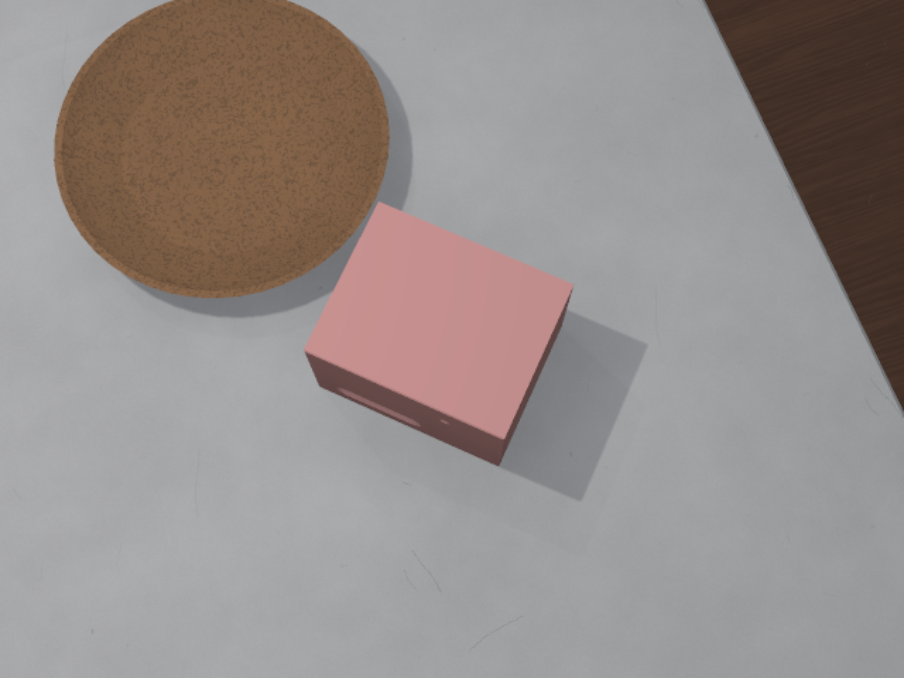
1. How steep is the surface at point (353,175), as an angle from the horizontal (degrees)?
32
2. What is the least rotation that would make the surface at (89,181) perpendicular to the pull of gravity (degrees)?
33
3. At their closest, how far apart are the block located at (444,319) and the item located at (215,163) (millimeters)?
10
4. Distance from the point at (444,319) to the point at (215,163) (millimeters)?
134
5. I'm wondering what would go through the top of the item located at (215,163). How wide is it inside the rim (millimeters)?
128
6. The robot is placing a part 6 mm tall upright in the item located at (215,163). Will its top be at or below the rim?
yes
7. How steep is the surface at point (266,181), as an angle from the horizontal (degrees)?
0
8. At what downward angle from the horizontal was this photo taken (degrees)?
74
